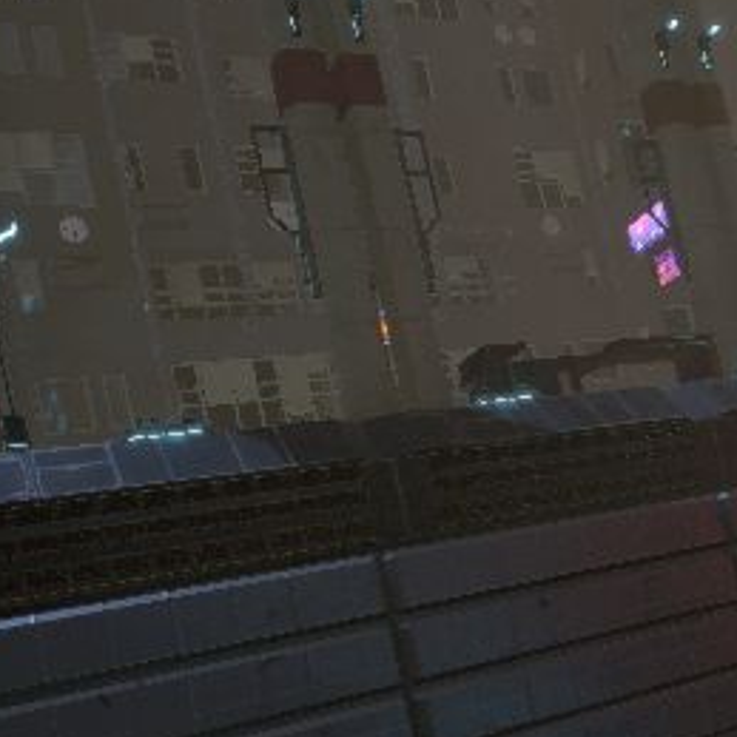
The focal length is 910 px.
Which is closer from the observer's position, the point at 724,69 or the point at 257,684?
the point at 257,684

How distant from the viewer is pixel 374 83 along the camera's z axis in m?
19.9

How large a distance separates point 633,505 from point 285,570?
19.0 feet

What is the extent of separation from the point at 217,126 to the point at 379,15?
656 centimetres

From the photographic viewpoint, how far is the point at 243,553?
38.4 ft

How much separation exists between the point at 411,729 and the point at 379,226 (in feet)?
34.8

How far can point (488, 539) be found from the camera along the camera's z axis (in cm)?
1242

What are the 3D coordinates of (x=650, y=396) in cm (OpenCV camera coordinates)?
(484, 58, 1559)

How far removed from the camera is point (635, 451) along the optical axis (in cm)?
1455

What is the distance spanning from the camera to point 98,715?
9.84 m

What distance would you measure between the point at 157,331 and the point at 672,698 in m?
15.8

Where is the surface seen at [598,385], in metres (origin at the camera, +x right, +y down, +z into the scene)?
(7.16, 0.72, 28.29)

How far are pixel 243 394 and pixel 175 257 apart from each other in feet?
13.4

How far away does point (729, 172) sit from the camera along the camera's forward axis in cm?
2309

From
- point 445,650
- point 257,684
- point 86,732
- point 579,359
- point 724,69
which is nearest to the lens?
point 86,732

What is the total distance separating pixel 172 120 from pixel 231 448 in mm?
15558

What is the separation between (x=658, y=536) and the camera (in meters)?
13.5

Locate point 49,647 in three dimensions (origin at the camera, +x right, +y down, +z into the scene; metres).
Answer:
(-3.55, 3.15, 9.94)

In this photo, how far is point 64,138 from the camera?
24837 millimetres

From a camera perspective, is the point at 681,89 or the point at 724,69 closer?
the point at 681,89

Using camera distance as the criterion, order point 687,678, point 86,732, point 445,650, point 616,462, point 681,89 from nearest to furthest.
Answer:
point 86,732 < point 445,650 < point 687,678 < point 616,462 < point 681,89

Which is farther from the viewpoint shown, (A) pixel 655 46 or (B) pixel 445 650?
(A) pixel 655 46

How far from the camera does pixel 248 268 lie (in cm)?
2445
